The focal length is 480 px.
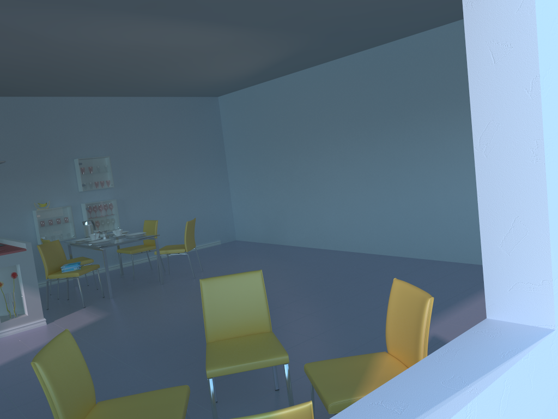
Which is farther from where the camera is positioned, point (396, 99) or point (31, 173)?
point (31, 173)

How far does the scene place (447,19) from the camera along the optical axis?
4876 millimetres

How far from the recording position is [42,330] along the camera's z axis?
4423 mm

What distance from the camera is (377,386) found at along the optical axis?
1858mm

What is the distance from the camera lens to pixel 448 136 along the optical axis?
5.08 meters

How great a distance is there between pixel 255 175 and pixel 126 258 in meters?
2.36

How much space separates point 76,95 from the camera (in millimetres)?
6645

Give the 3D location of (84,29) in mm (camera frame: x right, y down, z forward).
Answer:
(-1554, -1436, 3865)

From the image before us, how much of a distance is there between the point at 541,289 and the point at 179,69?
5138 millimetres

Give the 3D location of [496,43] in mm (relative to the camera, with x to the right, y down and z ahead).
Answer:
(619, -471, 1377)

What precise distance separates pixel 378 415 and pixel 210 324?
1647mm

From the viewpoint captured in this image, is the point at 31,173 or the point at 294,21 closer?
the point at 294,21

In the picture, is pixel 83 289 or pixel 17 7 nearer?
pixel 17 7

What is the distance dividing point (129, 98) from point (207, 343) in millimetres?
5565

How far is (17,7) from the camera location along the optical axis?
3.23 m

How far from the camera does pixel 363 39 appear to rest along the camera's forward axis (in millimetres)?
5321

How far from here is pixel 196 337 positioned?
148 inches

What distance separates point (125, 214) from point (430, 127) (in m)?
4.49

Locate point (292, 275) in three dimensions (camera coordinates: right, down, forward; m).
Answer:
(0.16, 0.74, 5.44)

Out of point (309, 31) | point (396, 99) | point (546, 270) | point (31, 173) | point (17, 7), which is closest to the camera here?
point (546, 270)

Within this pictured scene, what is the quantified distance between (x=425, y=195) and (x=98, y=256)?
4.57m

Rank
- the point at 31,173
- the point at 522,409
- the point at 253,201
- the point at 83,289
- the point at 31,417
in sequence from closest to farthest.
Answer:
the point at 522,409 < the point at 31,417 < the point at 83,289 < the point at 31,173 < the point at 253,201

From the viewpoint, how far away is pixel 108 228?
6.86m
